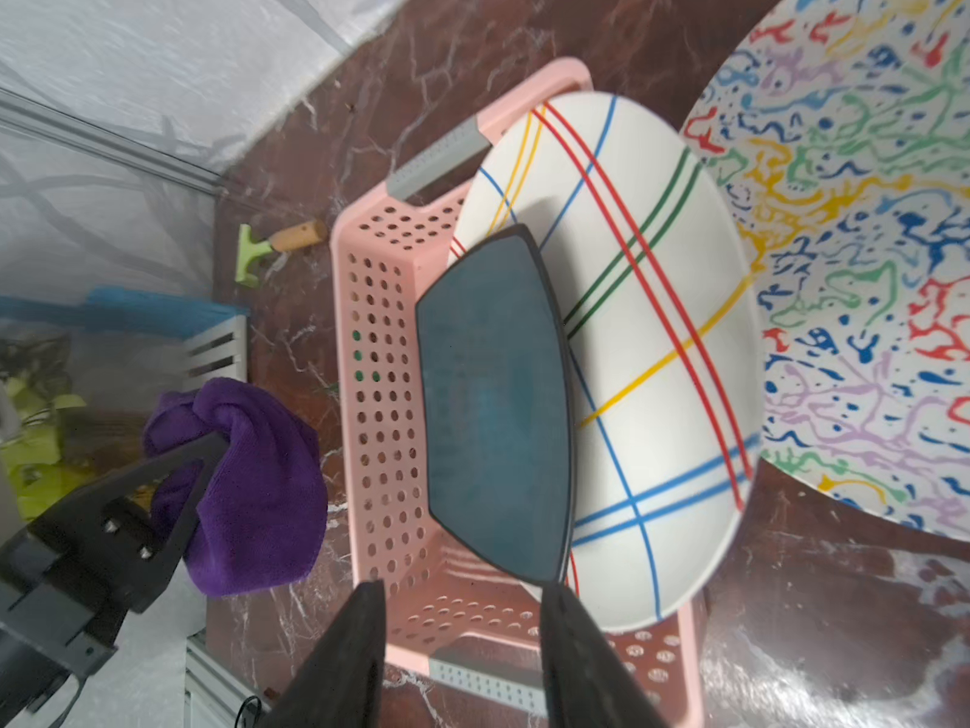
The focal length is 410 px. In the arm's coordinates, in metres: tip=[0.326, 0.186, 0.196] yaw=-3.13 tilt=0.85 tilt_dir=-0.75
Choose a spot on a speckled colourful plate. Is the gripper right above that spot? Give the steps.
Speckled colourful plate: pixel (901, 284)
Going straight down, the gripper lands at: (483, 603)
Gap right in the picture ≈ 0.094 m
Gap up in the picture ≈ 0.094 m
Picture right, in the arm's axes = (cos(yaw), sin(yaw)) = (cos(-3.13), sin(-3.13)) = (-1.000, -0.012)
Picture up, in the arm's axes = (-sin(yaw), cos(yaw)) = (0.012, -1.000)
Move = gap right · picture right + gap up · picture up = 0.094 · (-1.000, -0.012) + 0.094 · (0.012, -1.000) = (-0.093, -0.095) m
New position = tip + move = (0.326, 0.186) + (-0.093, -0.095) = (0.233, 0.091) m
Length of the move = √((-0.093)² + (-0.095)²) = 0.133 m
Lined up (within 0.02 m)? 0.133 ≥ 0.02, so no
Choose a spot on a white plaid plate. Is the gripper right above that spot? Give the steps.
White plaid plate: pixel (648, 315)
Going straight down, the gripper lands at: (483, 603)
Gap right in the picture ≈ 0.012 m
Gap up in the picture ≈ 0.076 m
Picture right, in the arm's axes = (cos(yaw), sin(yaw)) = (cos(-3.13), sin(-3.13)) = (-1.000, -0.012)
Picture up, in the arm's axes = (-sin(yaw), cos(yaw)) = (0.012, -1.000)
Move = gap right · picture right + gap up · picture up = 0.012 · (-1.000, -0.012) + 0.076 · (0.012, -1.000) = (-0.011, -0.076) m
New position = tip + move = (0.326, 0.186) + (-0.011, -0.076) = (0.315, 0.110) m
Length of the move = √((-0.011)² + (-0.076)²) = 0.077 m
Lined up (within 0.02 m)? 0.077 ≥ 0.02, so no
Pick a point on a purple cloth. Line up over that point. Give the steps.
Purple cloth: pixel (262, 491)
Going straight down, the gripper lands at: (483, 603)
Gap right in the picture ≈ -0.199 m
Gap up in the picture ≈ -0.009 m (measured parallel to the ground, though from here the point appears above the landing spot)
Picture right, in the arm's axes = (cos(yaw), sin(yaw)) = (cos(-3.13), sin(-3.13)) = (-1.000, -0.012)
Picture up, in the arm's axes = (-sin(yaw), cos(yaw)) = (0.012, -1.000)
Move = gap right · picture right + gap up · picture up = -0.199 · (-1.000, -0.012) + (-0.009) · (0.012, -1.000) = (0.199, 0.011) m
New position = tip + move = (0.326, 0.186) + (0.199, 0.011) = (0.525, 0.197) m
Length of the move = √(0.199² + 0.011²) = 0.199 m
Lined up already (within 0.02 m)? 0.199 ≥ 0.02, so no
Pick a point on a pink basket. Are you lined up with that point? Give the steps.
Pink basket: pixel (377, 378)
Going straight down, the gripper lands at: (483, 603)
Gap right in the picture ≈ -0.194 m
Gap up in the picture ≈ 0.059 m
Picture right, in the arm's axes = (cos(yaw), sin(yaw)) = (cos(-3.13), sin(-3.13)) = (-1.000, -0.012)
Picture up, in the arm's axes = (-sin(yaw), cos(yaw)) = (0.012, -1.000)
Move = gap right · picture right + gap up · picture up = -0.194 · (-1.000, -0.012) + 0.059 · (0.012, -1.000) = (0.195, -0.057) m
New position = tip + move = (0.326, 0.186) + (0.195, -0.057) = (0.521, 0.129) m
Length of the move = √(0.195² + (-0.057)²) = 0.203 m
Lined up (within 0.02 m)? 0.203 ≥ 0.02, so no
